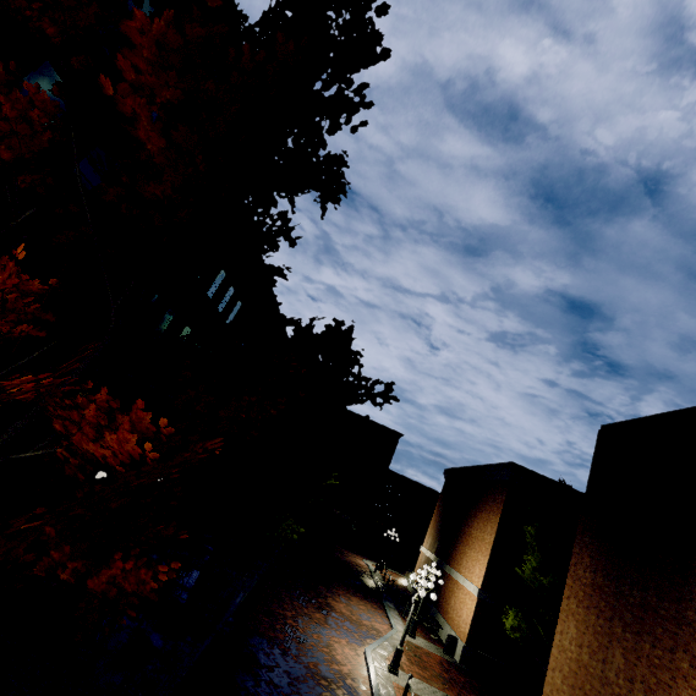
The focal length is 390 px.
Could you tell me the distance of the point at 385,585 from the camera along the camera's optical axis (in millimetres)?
30430

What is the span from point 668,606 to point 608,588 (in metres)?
2.36

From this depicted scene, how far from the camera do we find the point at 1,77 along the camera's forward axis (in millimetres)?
4021

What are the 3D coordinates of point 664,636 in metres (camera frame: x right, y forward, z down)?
(8.21, 10.15, 7.46)

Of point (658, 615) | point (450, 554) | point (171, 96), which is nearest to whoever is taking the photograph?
point (171, 96)

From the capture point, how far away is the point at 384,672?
14783 mm

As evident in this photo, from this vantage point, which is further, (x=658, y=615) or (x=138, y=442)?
(x=658, y=615)

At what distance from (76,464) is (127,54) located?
3.50m

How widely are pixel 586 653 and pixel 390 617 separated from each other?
12.5 metres

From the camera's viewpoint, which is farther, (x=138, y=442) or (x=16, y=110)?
(x=16, y=110)

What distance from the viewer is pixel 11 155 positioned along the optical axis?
13.2 ft

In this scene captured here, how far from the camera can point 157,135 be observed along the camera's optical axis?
12.3 ft

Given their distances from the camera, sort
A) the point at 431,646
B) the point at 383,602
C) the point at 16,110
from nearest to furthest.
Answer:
1. the point at 16,110
2. the point at 431,646
3. the point at 383,602

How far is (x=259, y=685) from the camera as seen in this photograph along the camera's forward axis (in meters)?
10.7

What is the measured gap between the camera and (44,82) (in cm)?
743

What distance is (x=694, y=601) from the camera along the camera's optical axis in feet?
32.0

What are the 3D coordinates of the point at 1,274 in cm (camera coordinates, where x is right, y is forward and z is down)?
(-284, 324, -60)

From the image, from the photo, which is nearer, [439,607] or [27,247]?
[27,247]

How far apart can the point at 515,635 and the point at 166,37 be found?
78.0ft

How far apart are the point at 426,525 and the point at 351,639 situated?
133ft

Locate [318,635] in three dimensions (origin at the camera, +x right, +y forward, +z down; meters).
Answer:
(-1.14, 15.75, 11.40)

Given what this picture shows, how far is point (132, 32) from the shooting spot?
3243mm

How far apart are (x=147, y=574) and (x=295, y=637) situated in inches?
546
